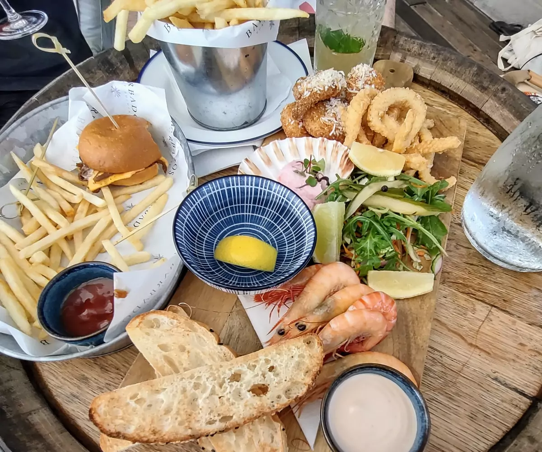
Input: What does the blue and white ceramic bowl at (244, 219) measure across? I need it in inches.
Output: 5.1 in
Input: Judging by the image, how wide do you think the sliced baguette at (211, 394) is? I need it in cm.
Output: 4.9 cm
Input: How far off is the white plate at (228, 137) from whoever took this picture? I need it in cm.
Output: 58.5 cm
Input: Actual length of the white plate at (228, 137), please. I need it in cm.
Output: 19.3 cm
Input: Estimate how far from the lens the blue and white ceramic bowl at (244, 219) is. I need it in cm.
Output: 52.3 cm
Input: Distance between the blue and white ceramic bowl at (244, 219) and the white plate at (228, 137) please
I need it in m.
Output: 0.110 m
